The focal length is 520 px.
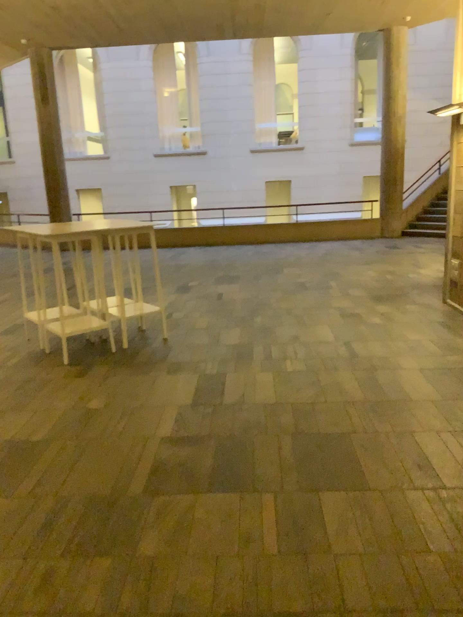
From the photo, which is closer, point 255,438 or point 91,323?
point 255,438

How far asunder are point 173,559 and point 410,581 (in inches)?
37.3

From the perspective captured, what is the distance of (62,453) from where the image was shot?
121 inches

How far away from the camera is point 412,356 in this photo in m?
4.39

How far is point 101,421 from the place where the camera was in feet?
11.3

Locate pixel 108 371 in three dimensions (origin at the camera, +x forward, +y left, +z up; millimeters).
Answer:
(4387, 1037, -591)

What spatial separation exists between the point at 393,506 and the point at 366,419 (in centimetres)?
91

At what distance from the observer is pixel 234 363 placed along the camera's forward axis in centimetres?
444

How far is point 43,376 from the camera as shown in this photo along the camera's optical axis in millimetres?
4363

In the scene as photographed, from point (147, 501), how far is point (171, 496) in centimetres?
12

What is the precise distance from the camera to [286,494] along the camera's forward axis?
2.58 meters

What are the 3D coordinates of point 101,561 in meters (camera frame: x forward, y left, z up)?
(2.17, 0.54, -1.10)

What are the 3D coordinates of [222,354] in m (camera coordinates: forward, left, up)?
(4.68, 0.08, -0.48)

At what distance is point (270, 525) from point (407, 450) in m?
1.02

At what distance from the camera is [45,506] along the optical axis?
8.44 feet

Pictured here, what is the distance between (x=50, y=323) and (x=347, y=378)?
2781 millimetres

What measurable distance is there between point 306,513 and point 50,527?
120 cm

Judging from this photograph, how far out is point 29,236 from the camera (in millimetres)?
4418

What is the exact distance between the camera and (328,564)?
2096 mm
